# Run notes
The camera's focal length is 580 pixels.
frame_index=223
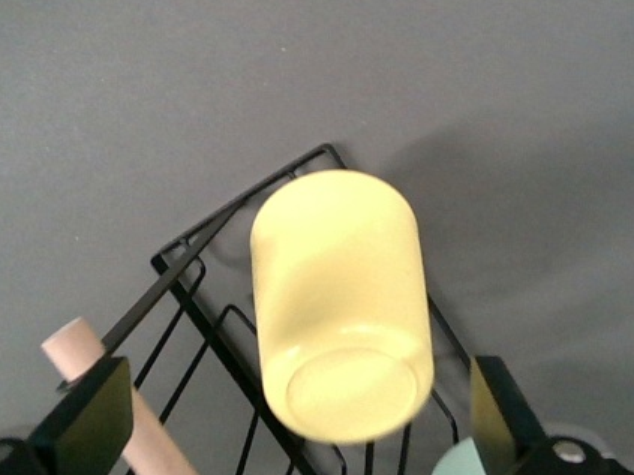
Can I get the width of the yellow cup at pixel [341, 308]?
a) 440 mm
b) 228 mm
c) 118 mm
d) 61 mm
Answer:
d)
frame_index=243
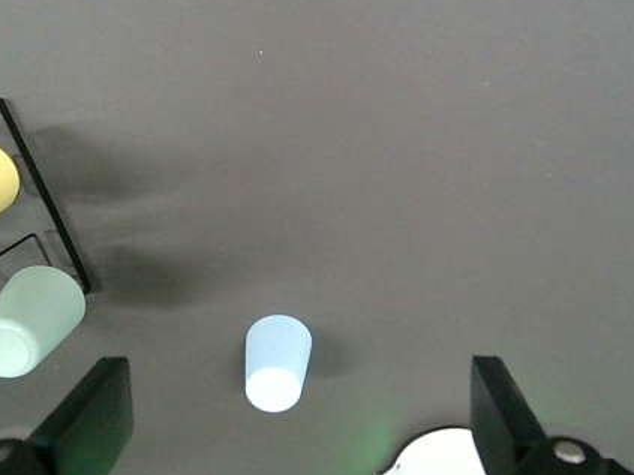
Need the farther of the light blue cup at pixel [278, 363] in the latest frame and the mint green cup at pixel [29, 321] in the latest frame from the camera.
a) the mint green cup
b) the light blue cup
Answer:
b)
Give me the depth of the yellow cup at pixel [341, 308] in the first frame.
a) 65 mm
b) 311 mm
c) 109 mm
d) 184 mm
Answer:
d)
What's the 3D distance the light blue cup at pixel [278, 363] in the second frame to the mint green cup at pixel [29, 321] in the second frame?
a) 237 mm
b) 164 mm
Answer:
a)
